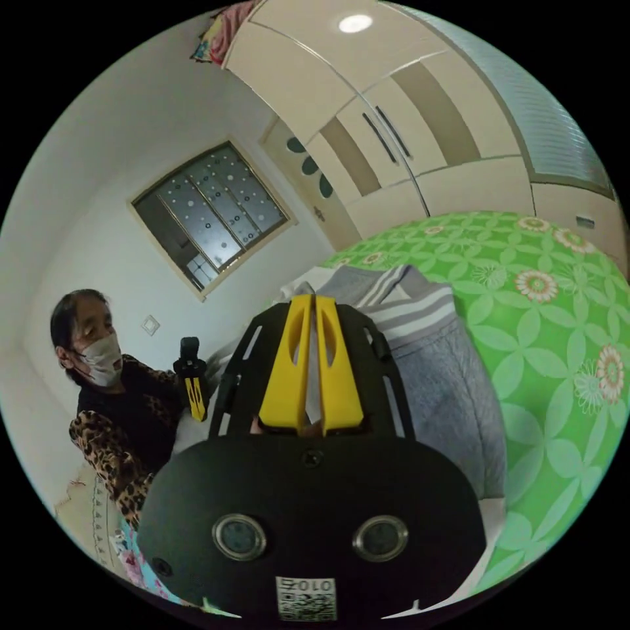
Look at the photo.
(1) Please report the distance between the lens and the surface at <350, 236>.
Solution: It's roughly 1.94 m from the lens.
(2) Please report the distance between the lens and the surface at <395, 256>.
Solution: It's roughly 0.44 m from the lens.
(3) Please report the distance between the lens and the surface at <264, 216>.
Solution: It's roughly 2.00 m from the lens.
